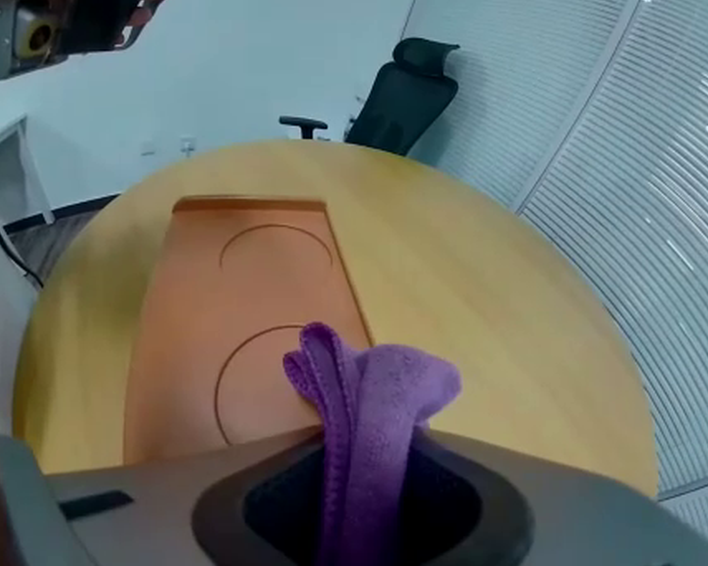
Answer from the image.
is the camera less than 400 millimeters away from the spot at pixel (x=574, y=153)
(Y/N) N
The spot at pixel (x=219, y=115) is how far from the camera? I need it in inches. From the viewpoint of this photo, the spot at pixel (x=219, y=115) is 53.7 inches away.
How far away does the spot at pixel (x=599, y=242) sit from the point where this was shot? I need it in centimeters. From where the picture was taken, the spot at pixel (x=599, y=242) is about 53.6 centimeters away.
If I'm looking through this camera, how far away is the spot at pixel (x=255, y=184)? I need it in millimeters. The spot at pixel (x=255, y=184) appears at a camera distance of 401 millimeters.
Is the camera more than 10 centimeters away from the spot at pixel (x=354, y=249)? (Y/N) Y
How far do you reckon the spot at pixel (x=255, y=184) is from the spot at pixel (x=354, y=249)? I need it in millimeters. The spot at pixel (x=255, y=184) and the spot at pixel (x=354, y=249) are 215 millimeters apart.
